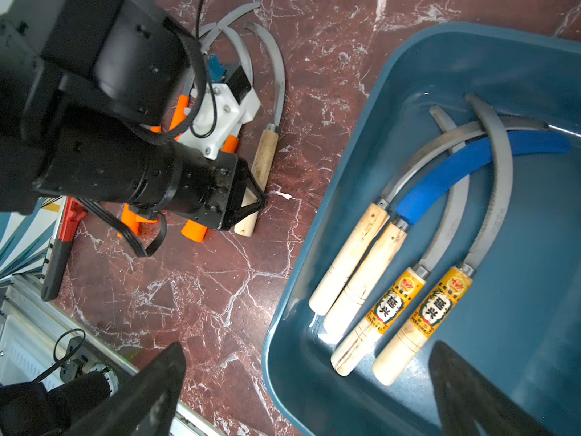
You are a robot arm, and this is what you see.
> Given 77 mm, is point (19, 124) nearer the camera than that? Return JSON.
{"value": false}
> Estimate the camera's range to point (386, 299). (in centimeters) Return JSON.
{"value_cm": 24.5}
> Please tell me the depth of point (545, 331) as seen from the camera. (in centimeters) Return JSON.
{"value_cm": 21.2}
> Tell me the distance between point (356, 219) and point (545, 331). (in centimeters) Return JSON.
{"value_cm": 19.5}
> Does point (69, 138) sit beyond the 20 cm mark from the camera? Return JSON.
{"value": false}
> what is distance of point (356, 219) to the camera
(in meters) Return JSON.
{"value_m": 0.274}
